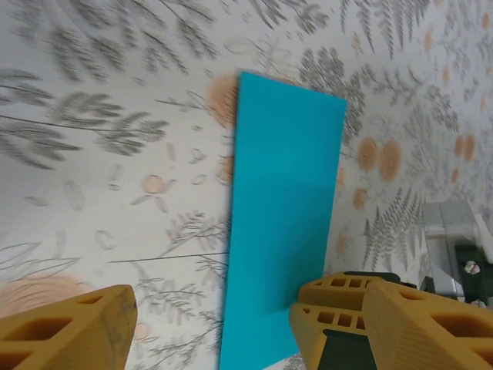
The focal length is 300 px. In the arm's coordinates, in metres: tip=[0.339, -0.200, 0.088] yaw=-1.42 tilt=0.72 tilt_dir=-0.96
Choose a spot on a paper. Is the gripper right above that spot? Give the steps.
Paper: pixel (290, 125)
Going straight down, the gripper lands at: (155, 237)
Offset right in the image ≈ 0.094 m
Offset up in the image ≈ 0.058 m
Image right, in the arm's axes = (cos(yaw), sin(yaw)) = (cos(-1.42), sin(-1.42)) = (0.150, -0.989)
Image up, in the arm's axes = (-sin(yaw), cos(yaw)) = (0.989, 0.150)
Move = offset right × image right + offset up × image up = 0.094 × (0.150, -0.989) + 0.058 × (0.989, 0.150) = (0.071, -0.084) m
New position = tip + move = (0.339, -0.200) + (0.071, -0.084) = (0.410, -0.284) m
Length of the move = √(0.071² + (-0.084)²) = 0.110 m
Lined up (within 0.02 m)? 0.110 ≥ 0.02, so no
